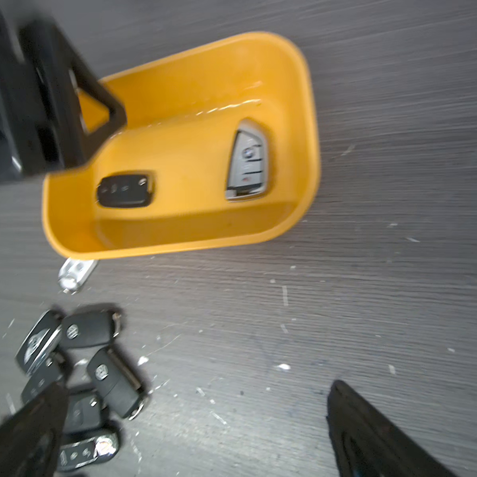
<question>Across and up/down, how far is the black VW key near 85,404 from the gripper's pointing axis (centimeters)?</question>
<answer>Left by 12.2 cm, then down by 17.2 cm.</answer>
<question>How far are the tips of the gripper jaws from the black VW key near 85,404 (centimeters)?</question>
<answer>About 23.8 cm.</answer>
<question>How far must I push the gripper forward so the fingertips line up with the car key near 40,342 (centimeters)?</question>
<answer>About 15.6 cm.</answer>
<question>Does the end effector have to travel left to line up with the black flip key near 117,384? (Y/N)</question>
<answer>Y.</answer>
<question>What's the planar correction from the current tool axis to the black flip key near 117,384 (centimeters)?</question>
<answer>Left by 8.7 cm, then down by 14.8 cm.</answer>
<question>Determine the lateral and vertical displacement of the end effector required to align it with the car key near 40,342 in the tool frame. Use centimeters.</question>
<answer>Left by 18.6 cm, then down by 14.1 cm.</answer>
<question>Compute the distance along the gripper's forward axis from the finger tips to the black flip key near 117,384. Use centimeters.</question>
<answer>About 11.2 cm.</answer>
